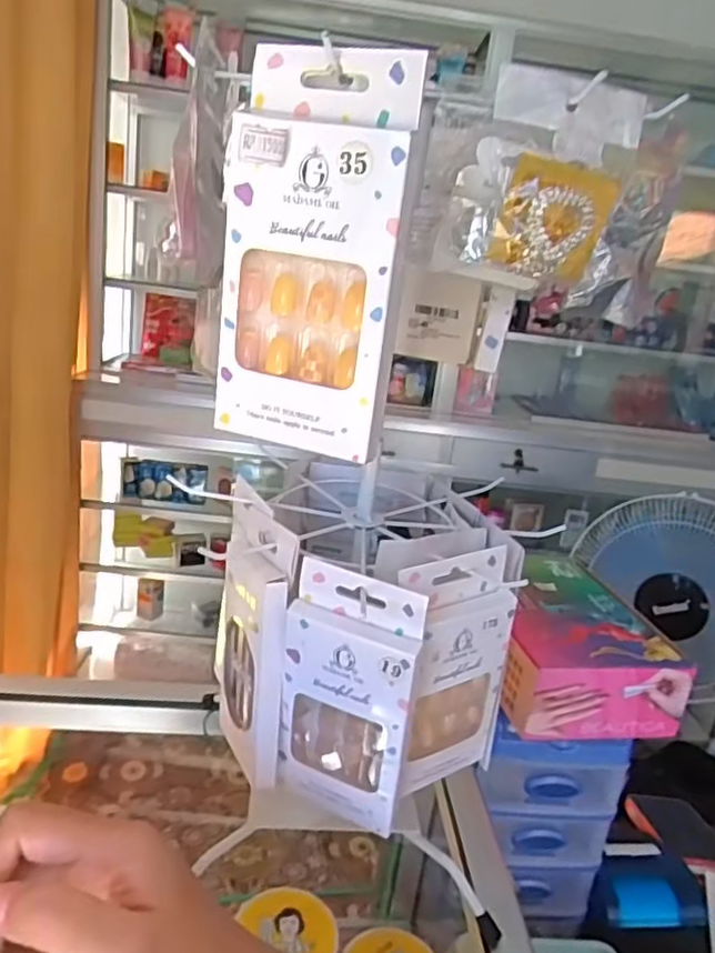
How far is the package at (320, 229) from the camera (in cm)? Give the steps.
Edge pixels: (333, 47), (286, 447)
Actual size ≈ 15.2 cm
Size in the image = √((333 - 286)² + (447 - 47)²) = 403 px
Focal length ≈ 700 px
Distance from the camera = focal length · actual size / size in the image = 700 · 15.2 / 403 = 26.4 cm
